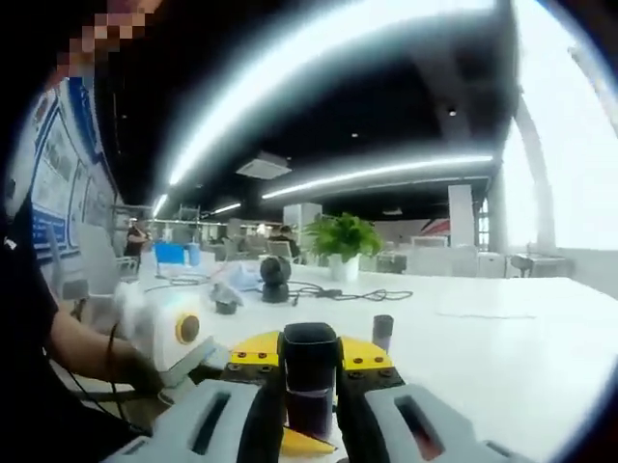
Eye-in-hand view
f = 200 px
I need to know which is nearer the camera, the point at (363, 207) or the point at (266, 153). Answer: The point at (266, 153).
How far off is the point at (457, 165) from whoever took this picture? I need it in centimetres. Answer: Roughly 343 cm.
The point at (422, 205) vs the point at (265, 152), which is nearer the lens? Answer: The point at (265, 152).
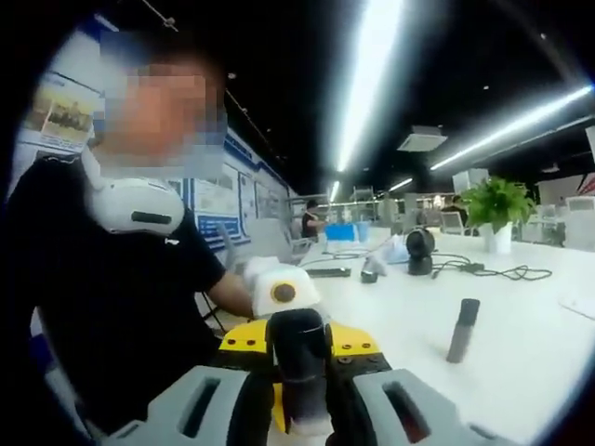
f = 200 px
I need to know which is nearer the camera, the point at (403, 268) or the point at (385, 119). Answer: The point at (403, 268).
How far off is the point at (298, 340) from whoever took this picture? I need it in centimetres. Answer: Roughly 9 cm.
The point at (203, 188) vs the point at (253, 202), which is nearer the lens? Answer: The point at (203, 188).
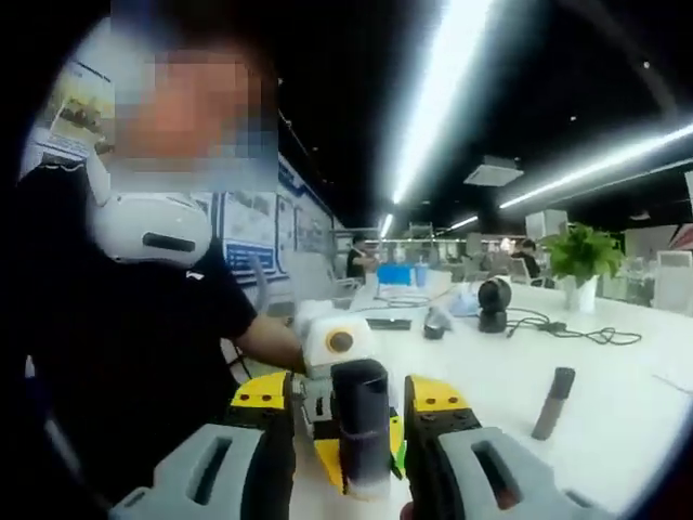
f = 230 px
I need to know which is nearer the camera, the point at (471, 182) or the point at (532, 389). Answer: The point at (532, 389).
How far off is the point at (382, 186) from whoever took this picture? I need it in centimetres. Answer: Roughly 463 cm.
The point at (399, 129) vs the point at (436, 321), which is nearer the lens? Answer: The point at (436, 321).
